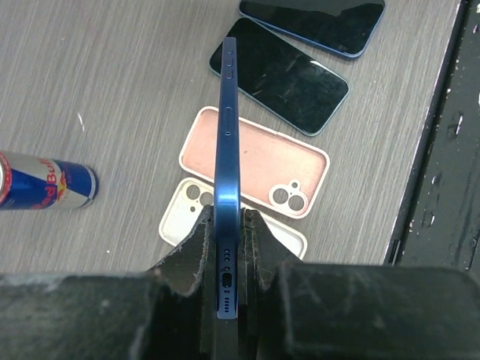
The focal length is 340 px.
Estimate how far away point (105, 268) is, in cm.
39.0
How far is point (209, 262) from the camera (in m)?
0.088
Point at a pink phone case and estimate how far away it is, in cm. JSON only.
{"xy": [284, 165], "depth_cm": 35.7}
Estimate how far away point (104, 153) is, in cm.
40.3
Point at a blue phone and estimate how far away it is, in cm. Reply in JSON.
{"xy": [226, 169], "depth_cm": 10.6}
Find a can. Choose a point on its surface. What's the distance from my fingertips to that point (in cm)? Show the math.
Where the fingertips would meet: pixel (232, 214), depth ~ 14.9 cm
Can: pixel (2, 179), depth ~ 27.3 cm
Forward = object depth - fingertip depth = 27.3 - 14.9 = 12.4 cm
Right of the fingertips ~ -18.9 cm
Down from the fingertips ~ -1.2 cm
Total distance = sqrt(forward**2 + right**2 + down**2) = sqrt(12.4**2 + (-18.9)**2 + (-1.2)**2) = 22.6 cm
